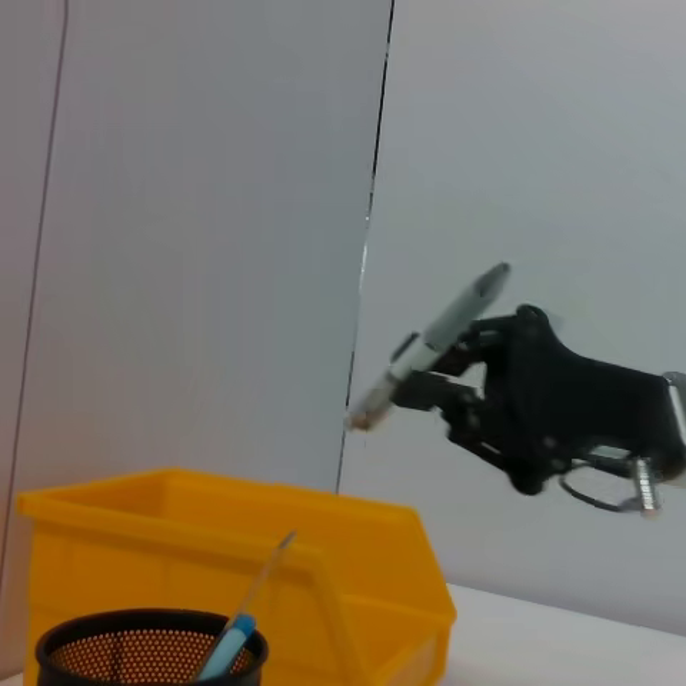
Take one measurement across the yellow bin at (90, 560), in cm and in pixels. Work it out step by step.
Physical span ≈ 24.6 cm
Edges: (32, 549), (453, 611)
Apparent span = √((453 − 32)² + (611 − 549)²) = 426 px
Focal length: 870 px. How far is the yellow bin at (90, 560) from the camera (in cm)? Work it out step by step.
Depth = focal length × physical span / apparent span = 870 × 24.6 / 426 = 50.2 cm
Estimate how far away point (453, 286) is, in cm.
87.6
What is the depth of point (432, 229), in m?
0.885
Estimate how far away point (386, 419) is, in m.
0.892
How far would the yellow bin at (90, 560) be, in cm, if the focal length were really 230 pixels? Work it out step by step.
Depth = focal length × physical span / apparent span = 230 × 24.6 / 426 = 13.3 cm
